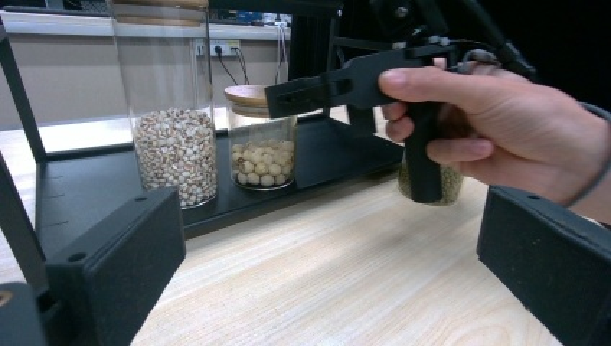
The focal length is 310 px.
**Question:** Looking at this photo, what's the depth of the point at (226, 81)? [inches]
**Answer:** 74.0 in

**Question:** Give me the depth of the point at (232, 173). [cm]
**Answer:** 30.9 cm

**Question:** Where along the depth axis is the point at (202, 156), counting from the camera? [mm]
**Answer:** 247 mm

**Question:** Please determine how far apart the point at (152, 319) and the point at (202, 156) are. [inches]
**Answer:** 4.8 in

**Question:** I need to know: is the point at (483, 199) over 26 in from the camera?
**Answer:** No

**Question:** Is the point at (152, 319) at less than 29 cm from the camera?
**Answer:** Yes

